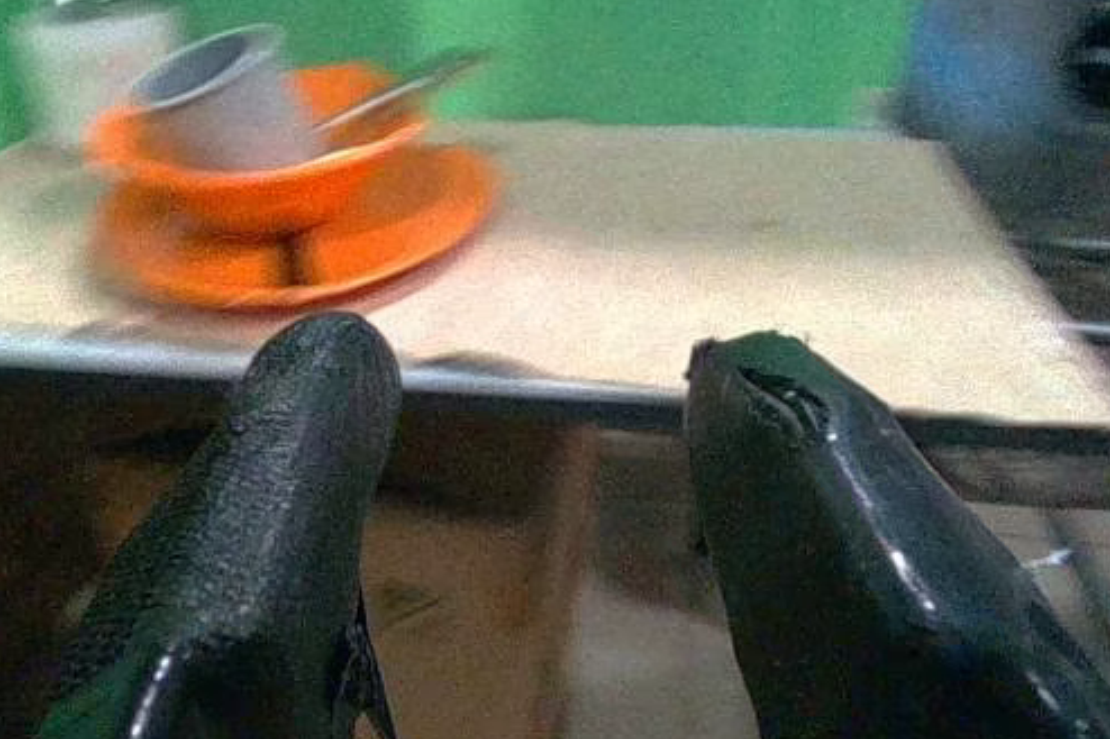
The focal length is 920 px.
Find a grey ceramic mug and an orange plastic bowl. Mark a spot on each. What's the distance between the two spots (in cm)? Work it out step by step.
Grey ceramic mug: at (223, 106), depth: about 42.1 cm
Orange plastic bowl: at (288, 201), depth: about 42.9 cm
Offset in the image plane: about 5.1 cm
Depth offset = 42.9 - 42.1 = 0.8 cm
Straight-line distance = sqrt(offset in the image plane^2 + depth offset^2) = sqrt(5.1^2 + 0.8^2) = 5.2 cm
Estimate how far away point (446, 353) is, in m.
0.384
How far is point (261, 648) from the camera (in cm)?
5.8
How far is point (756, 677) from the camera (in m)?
0.081
